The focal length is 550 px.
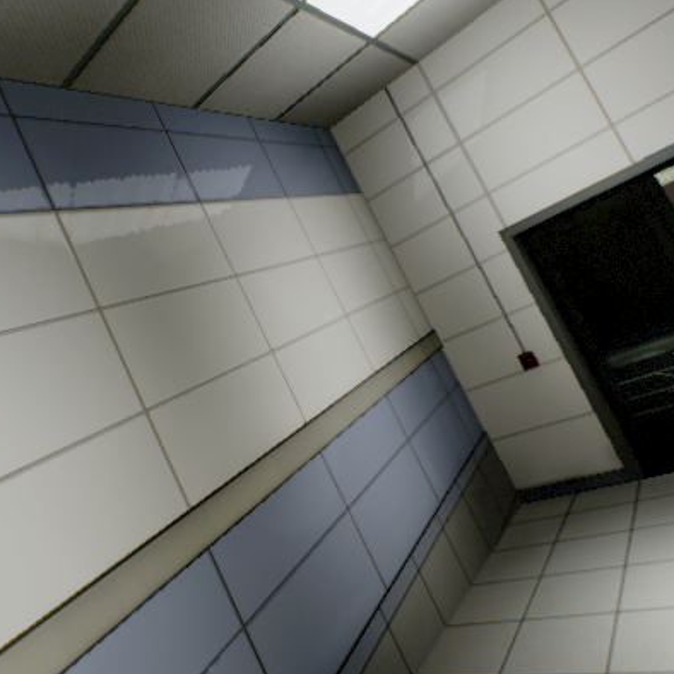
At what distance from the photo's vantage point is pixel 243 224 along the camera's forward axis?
11.4 feet

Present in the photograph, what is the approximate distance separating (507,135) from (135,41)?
3.11m

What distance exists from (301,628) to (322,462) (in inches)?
33.7

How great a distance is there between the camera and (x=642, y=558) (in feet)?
11.5

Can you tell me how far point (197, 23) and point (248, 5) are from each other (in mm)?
297

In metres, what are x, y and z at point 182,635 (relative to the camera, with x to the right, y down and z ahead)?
(-0.61, 1.14, 2.15)

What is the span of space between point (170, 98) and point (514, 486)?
437 cm

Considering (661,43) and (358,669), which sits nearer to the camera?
(358,669)

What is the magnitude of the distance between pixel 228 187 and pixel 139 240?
99 cm

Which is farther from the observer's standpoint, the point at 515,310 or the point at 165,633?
the point at 515,310

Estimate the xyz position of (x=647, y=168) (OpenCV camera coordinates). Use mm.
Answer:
(2242, -1251, 4169)

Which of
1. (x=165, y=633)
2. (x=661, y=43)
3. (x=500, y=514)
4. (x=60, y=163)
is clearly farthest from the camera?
(x=500, y=514)

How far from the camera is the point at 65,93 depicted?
2.65 m

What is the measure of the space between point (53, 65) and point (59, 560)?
219cm

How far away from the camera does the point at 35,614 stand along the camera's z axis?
175 centimetres

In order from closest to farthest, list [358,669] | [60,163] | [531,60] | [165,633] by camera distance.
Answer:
[165,633], [60,163], [358,669], [531,60]

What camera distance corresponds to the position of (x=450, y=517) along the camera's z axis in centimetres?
413

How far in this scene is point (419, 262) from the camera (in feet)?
16.9

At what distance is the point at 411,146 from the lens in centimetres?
490

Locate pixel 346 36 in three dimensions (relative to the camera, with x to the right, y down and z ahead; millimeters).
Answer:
(54, -2044, 3590)

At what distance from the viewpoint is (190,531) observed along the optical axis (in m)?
2.28

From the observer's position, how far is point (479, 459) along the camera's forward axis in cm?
492

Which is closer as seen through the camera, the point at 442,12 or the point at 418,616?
the point at 418,616
